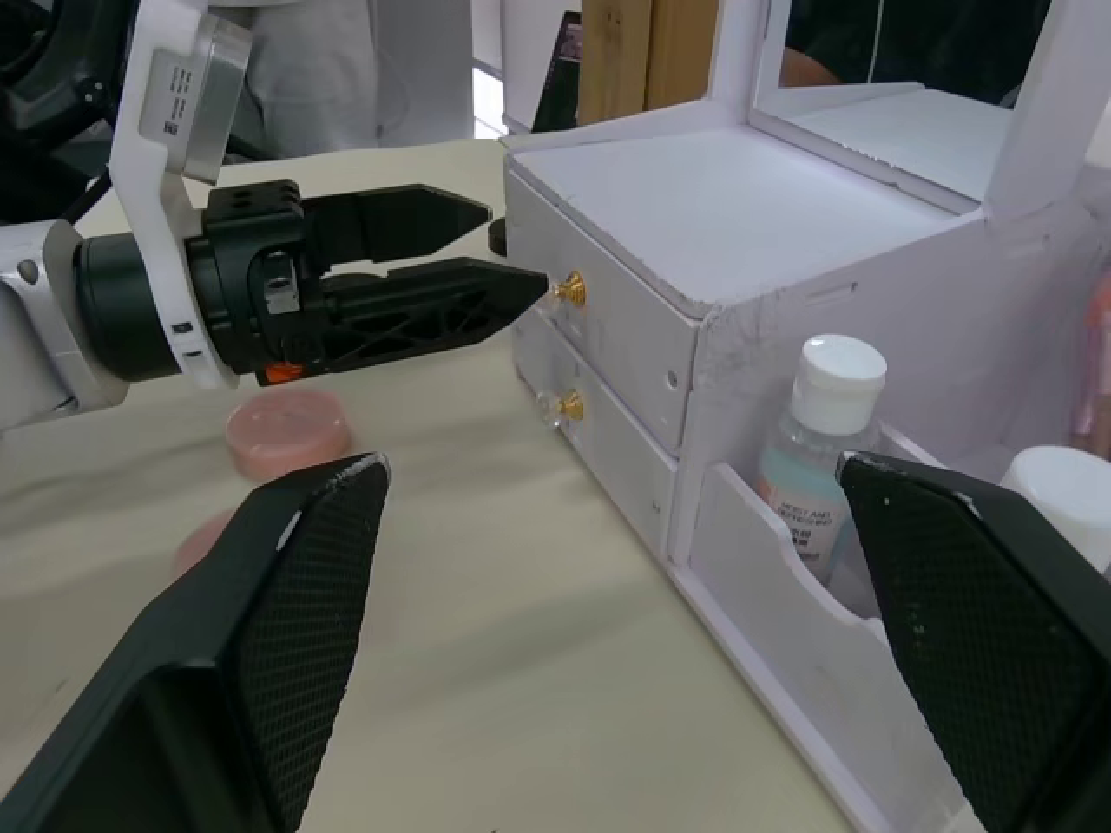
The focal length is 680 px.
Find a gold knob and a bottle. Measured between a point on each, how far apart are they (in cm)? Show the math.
Gold knob: pixel (573, 290), depth: about 25.9 cm
Bottle: pixel (823, 424), depth: about 18.7 cm
Offset in the image plane: about 8.3 cm
Depth offset = 25.9 - 18.7 = 7.2 cm
Total distance = sqrt(offset in the image plane^2 + depth offset^2) = sqrt(8.3^2 + 7.2^2) = 11.0 cm
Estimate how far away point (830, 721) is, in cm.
19.2
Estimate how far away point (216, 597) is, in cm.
6.2
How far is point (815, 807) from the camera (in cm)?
20.2
